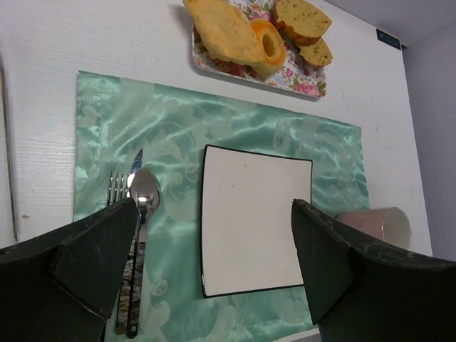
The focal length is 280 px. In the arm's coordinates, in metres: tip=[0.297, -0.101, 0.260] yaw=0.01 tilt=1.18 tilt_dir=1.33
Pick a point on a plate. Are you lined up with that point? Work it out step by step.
Plate: at (249, 214)
Where the gripper would land if it went straight down: (123, 224)
Offset right in the picture ≈ 0.187 m
Offset up in the picture ≈ 0.020 m
Picture right, in the arm's axes = (cos(yaw), sin(yaw)) = (cos(0.01), sin(0.01)) = (1.000, 0.010)
Picture up, in the arm's axes = (-sin(yaw), cos(yaw)) = (-0.010, 1.000)
Move = offset right · picture right + offset up · picture up = 0.187 · (1.000, 0.010) + 0.020 · (-0.010, 1.000) = (0.187, 0.022) m
Target = tip + move = (0.297, -0.101) + (0.187, 0.022) = (0.484, -0.079) m
Distance to move = √(0.187² + 0.022²) = 0.188 m
Lined up (within 0.02 m)? 0.188 ≥ 0.02, so no
